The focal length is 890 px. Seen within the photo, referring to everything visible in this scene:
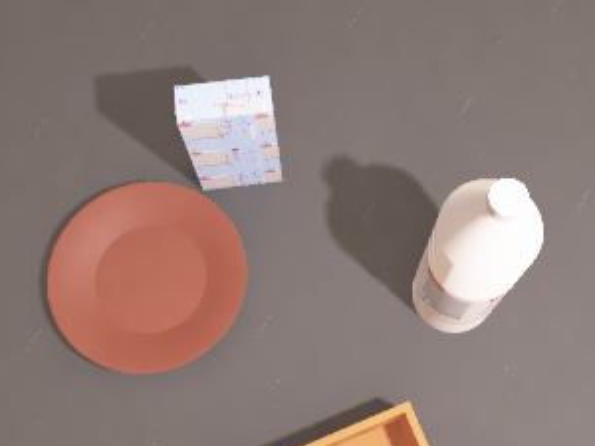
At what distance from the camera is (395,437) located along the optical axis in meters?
0.901

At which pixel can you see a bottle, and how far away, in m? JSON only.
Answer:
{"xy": [476, 252], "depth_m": 0.697}

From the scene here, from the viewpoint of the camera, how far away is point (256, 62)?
3.409 feet

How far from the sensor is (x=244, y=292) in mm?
956

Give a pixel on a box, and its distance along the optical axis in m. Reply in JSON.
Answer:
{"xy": [229, 131], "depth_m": 0.851}

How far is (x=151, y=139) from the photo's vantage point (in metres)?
1.013

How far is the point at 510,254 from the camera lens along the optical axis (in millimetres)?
694

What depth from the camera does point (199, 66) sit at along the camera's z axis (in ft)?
3.410

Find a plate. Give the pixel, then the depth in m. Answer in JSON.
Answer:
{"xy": [147, 278], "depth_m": 0.960}

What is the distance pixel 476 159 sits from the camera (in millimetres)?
994

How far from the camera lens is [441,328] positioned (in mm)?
924
